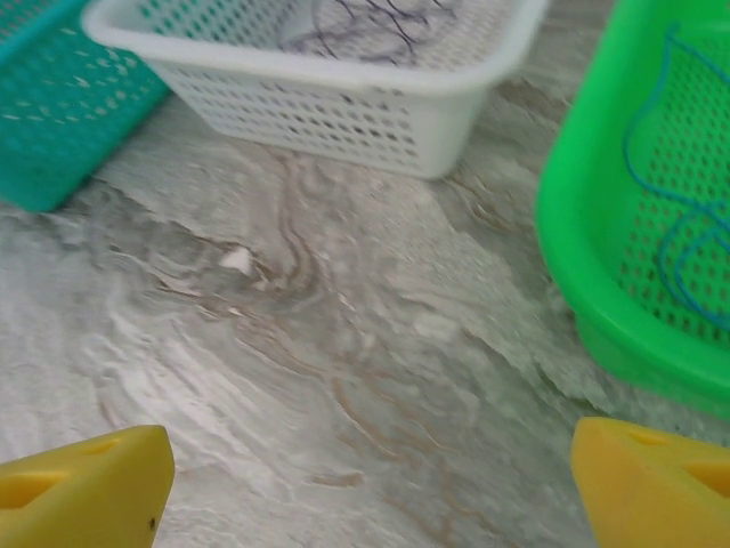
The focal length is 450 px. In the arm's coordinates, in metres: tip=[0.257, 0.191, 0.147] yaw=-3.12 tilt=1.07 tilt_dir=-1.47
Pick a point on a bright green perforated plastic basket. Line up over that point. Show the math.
Bright green perforated plastic basket: pixel (577, 250)
Spot straight below the gripper: (413, 519)
Error right in the picture: about 0.066 m
Error up in the picture: about 0.065 m
Picture right, in the arm's axes = (cos(yaw), sin(yaw)) = (cos(-3.12), sin(-3.12)) = (-1.000, -0.022)
Picture up, in the arm's axes = (-sin(yaw), cos(yaw)) = (0.022, -1.000)
Move = error right * picture right + error up * picture up = 0.066 * (-1.000, -0.022) + 0.065 * (0.022, -1.000) = (-0.065, -0.066) m
New position = tip + move = (0.257, 0.191) + (-0.065, -0.066) = (0.192, 0.125) m
Distance to move = sqrt((-0.065)^2 + (-0.066)^2) = 0.093 m
Already lined up (within 0.02 m)? 0.093 >= 0.02, so no
